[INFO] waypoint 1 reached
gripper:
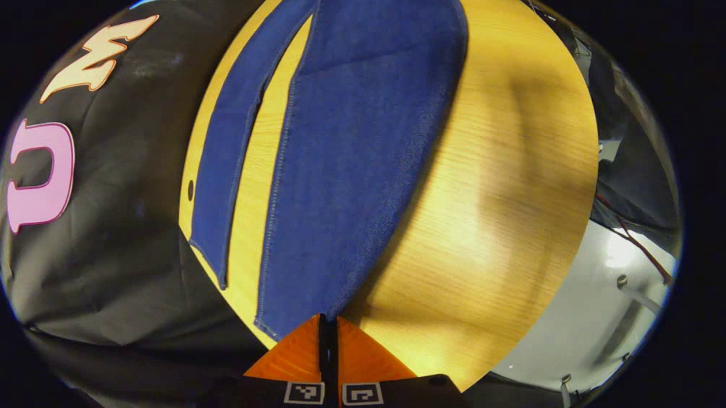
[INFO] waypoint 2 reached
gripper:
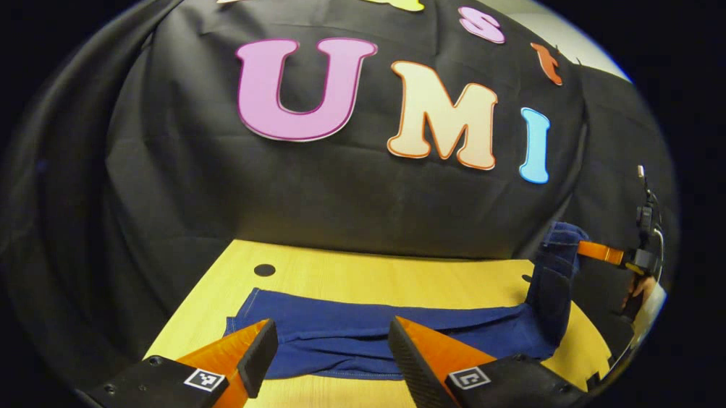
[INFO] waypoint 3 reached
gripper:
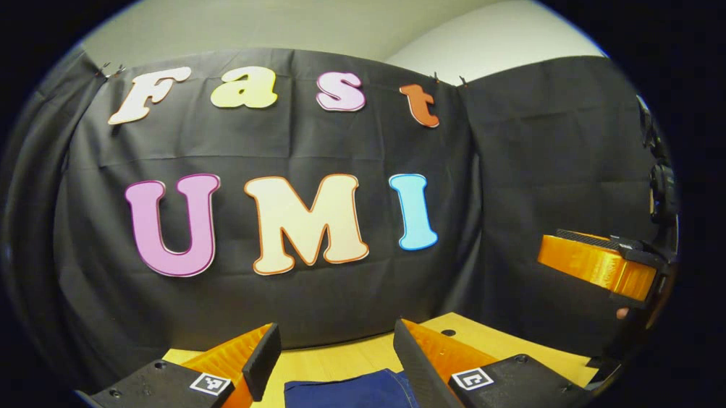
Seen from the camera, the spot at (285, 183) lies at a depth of 0.608m.
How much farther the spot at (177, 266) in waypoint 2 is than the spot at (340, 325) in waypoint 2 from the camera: 0.193m.
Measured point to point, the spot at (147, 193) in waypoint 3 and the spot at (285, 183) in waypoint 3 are 0.405m apart.
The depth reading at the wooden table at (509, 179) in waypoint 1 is 0.110m.
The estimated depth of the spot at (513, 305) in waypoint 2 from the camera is 0.473m.
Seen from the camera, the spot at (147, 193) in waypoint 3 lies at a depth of 0.418m.
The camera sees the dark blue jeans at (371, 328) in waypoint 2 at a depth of 0.354m.
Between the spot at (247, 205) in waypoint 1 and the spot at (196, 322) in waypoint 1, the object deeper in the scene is the spot at (196, 322) in waypoint 1.
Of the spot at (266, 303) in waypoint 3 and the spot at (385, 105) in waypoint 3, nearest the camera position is the spot at (266, 303) in waypoint 3.
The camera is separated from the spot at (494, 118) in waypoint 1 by 0.113m.
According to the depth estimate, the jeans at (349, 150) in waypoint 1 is 0.168m from the camera.
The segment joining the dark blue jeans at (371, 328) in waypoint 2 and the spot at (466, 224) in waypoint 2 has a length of 0.460m.
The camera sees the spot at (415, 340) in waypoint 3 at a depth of 0.107m.
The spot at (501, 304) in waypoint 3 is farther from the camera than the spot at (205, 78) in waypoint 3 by 0.216m.
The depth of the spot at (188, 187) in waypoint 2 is 0.466m.
